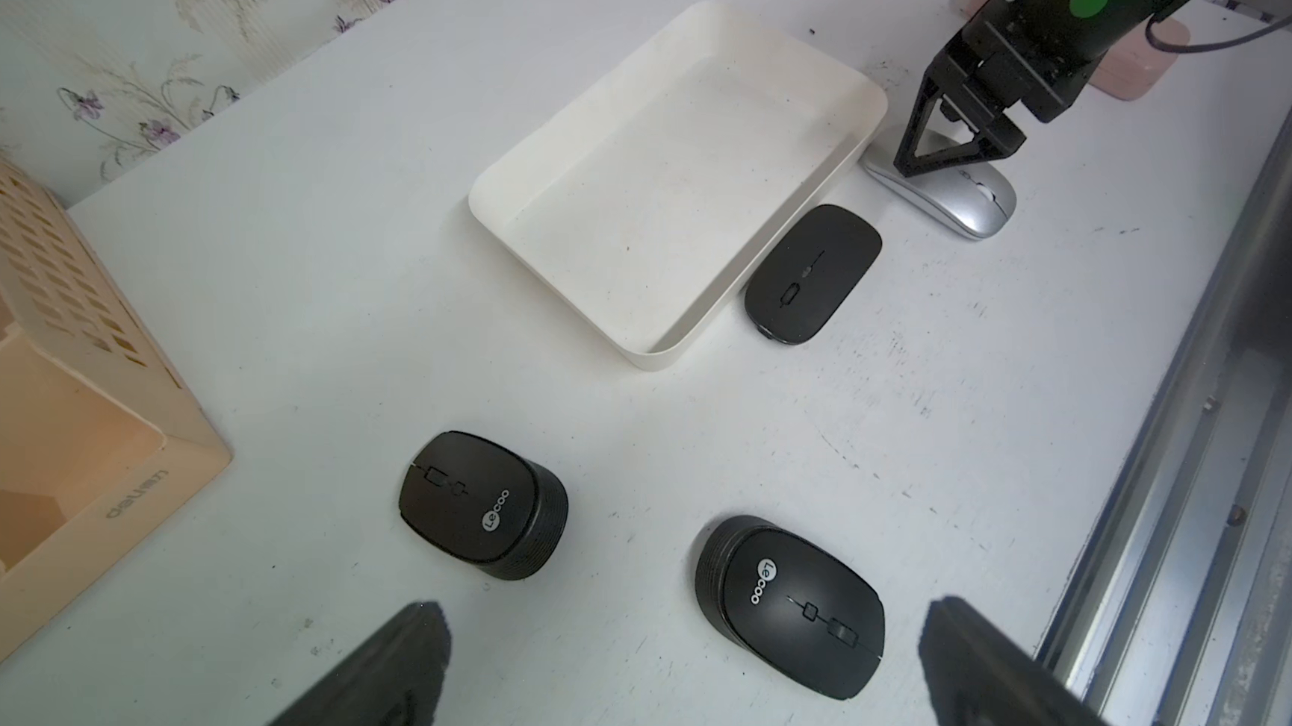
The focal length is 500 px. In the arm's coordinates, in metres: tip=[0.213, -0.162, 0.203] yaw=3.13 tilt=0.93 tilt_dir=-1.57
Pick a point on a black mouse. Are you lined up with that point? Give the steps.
Black mouse: at (781, 598)
Going straight down, the gripper lands at: (697, 611)
Error right in the image ≈ 0.042 m
Error up in the image ≈ 0.006 m
Image right, in the arm's axes = (cos(yaw), sin(yaw)) = (cos(3.13), sin(3.13)) = (-1.000, 0.012)
Image up, in the arm's axes = (-sin(yaw), cos(yaw)) = (-0.012, -1.000)
Move = error right × image right + error up × image up = 0.042 × (-1.000, 0.012) + 0.006 × (-0.012, -1.000) = (-0.042, -0.005) m
New position = tip + move = (0.213, -0.162) + (-0.042, -0.005) = (0.171, -0.167) m
Length of the move = √((-0.042)² + (-0.005)²) = 0.042 m
Lined up (within 0.02 m)? 0.042 ≥ 0.02, so no
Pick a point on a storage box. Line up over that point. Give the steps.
Storage box: at (99, 445)
Going straight down, the gripper lands at: (697, 611)
Error right in the image ≈ -0.360 m
Error up in the image ≈ 0.087 m
Image right, in the arm's axes = (cos(yaw), sin(yaw)) = (cos(3.13), sin(3.13)) = (-1.000, 0.012)
Image up, in the arm's axes = (-sin(yaw), cos(yaw)) = (-0.012, -1.000)
Move = error right × image right + error up × image up = -0.360 × (-1.000, 0.012) + 0.087 × (-0.012, -1.000) = (0.359, -0.091) m
New position = tip + move = (0.213, -0.162) + (0.359, -0.091) = (0.572, -0.253) m
Length of the move = √(0.359² + (-0.091)²) = 0.370 m
Lined up before the move (within 0.02 m)? 0.370 ≥ 0.02, so no
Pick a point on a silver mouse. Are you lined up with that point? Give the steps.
Silver mouse: at (966, 197)
Going straight down, the gripper lands at: (697, 611)
Error right in the image ≈ 0.199 m
Error up in the image ≈ 0.250 m
Image right, in the arm's axes = (cos(yaw), sin(yaw)) = (cos(3.13), sin(3.13)) = (-1.000, 0.012)
Image up, in the arm's axes = (-sin(yaw), cos(yaw)) = (-0.012, -1.000)
Move = error right × image right + error up × image up = 0.199 × (-1.000, 0.012) + 0.250 × (-0.012, -1.000) = (-0.202, -0.248) m
New position = tip + move = (0.213, -0.162) + (-0.202, -0.248) = (0.011, -0.410) m
Length of the move = √((-0.202)² + (-0.248)²) = 0.320 m
Lined up (within 0.02 m)? 0.320 ≥ 0.02, so no
